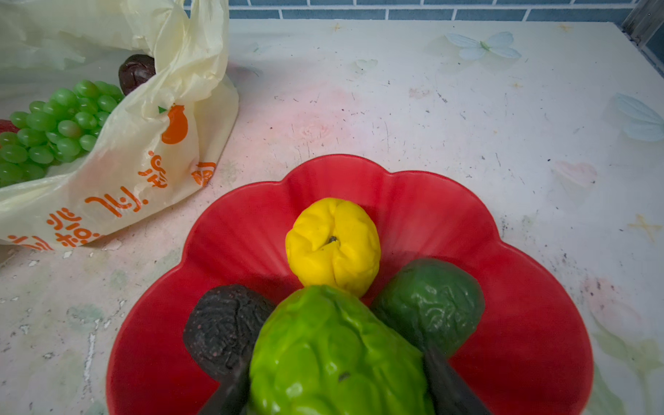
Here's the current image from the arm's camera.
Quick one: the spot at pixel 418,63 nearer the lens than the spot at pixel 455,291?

no

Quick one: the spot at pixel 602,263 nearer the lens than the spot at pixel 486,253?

no

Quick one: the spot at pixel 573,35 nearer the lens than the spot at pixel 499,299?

no

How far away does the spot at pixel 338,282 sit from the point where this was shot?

about 14.4cm

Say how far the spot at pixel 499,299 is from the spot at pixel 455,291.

about 5.0cm

